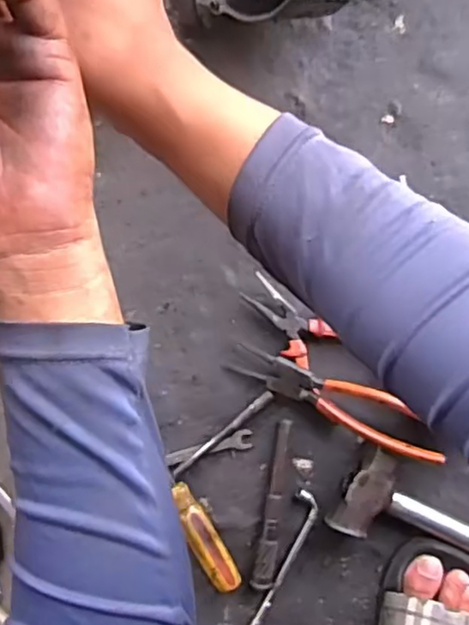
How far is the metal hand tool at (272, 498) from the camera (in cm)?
62.4
